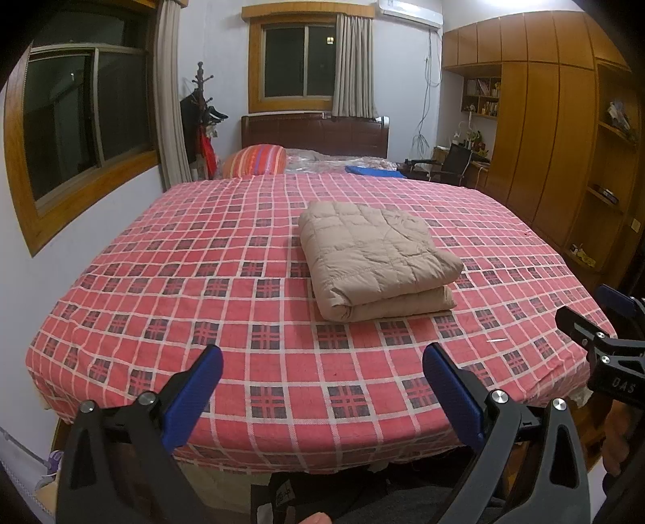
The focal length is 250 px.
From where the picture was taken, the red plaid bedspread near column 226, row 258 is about 431 mm away.
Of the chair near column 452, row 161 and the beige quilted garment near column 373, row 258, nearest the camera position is the beige quilted garment.
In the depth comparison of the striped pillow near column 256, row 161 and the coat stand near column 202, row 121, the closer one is the striped pillow.
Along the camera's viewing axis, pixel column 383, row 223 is 411 mm out.
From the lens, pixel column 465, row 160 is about 2014 mm away.
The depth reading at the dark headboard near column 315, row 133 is 2725 mm.
